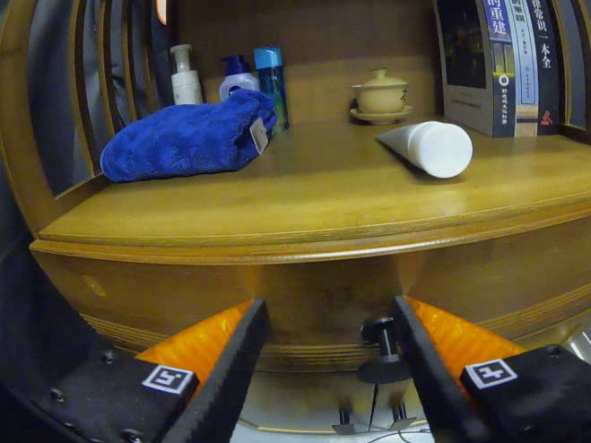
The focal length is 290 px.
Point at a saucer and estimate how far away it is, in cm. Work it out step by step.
Position in the image: (380, 119)
Edges: (355, 117), (409, 114)
Size in pixels = √((409 - 355)² + (117 - 114)²) = 54 px
Physical size ≈ 7.5 cm
Distance from the camera = focal length · physical size / size in pixels = 290 · 7.5 / 54 = 40.3 cm
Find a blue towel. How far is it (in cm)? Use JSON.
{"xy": [189, 139], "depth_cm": 22.6}
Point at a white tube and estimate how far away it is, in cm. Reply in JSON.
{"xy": [432, 143], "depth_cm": 17.2}
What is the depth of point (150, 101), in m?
0.336
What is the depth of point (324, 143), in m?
0.317
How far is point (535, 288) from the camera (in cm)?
14.0
